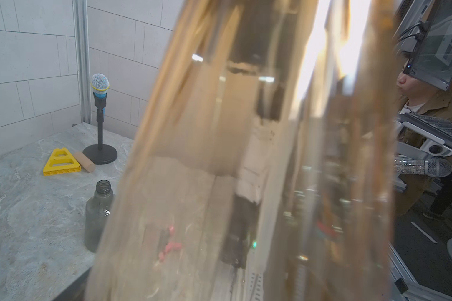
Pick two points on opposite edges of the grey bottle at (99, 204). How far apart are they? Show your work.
Physical span ≈ 14.7 cm
Edge pixels: (84, 244), (108, 181)
Span in pixels = √((108 - 84)² + (244 - 181)²) = 67 px
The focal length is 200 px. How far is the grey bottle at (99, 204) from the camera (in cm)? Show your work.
Distance = focal length · physical span / span in pixels = 200 · 14.7 / 67 = 43.9 cm
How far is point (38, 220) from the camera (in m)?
0.46
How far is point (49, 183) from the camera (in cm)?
55.3
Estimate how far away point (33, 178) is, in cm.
55.5
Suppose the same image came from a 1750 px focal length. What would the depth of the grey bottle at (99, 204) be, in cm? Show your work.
Distance = focal length · physical span / span in pixels = 1750 · 14.7 / 67 = 384.0 cm
